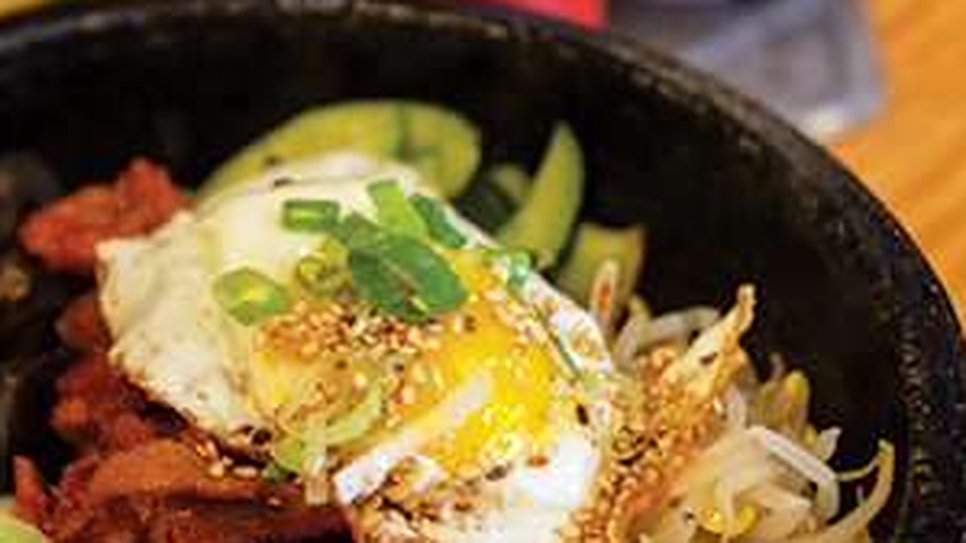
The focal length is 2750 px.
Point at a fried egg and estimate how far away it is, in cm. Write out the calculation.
Position in the image: (405, 383)
Opposite edges: (101, 247), (663, 486)
Size in pixels = √((663 - 101)² + (486 - 247)²) = 611 px
Physical size ≈ 8.1 cm
Depth = focal length × physical size / size in pixels = 2750 × 8.1 / 611 = 36.5 cm
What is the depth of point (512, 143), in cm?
42.1
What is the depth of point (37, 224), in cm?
41.2
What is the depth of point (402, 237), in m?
0.364
